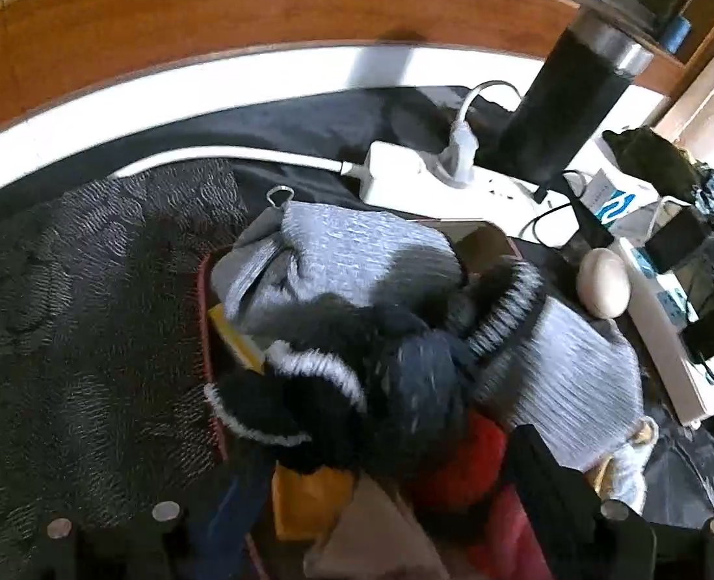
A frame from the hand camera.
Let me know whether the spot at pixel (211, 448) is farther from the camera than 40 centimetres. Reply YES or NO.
NO

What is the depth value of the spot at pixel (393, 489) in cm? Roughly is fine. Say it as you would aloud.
twelve centimetres

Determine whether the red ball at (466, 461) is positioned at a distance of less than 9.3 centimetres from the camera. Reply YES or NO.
NO

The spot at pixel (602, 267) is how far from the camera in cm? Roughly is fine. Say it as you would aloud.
twenty-eight centimetres

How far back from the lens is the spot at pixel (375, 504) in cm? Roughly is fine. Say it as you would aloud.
twelve centimetres

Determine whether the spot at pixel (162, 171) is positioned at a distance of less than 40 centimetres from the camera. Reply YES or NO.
YES

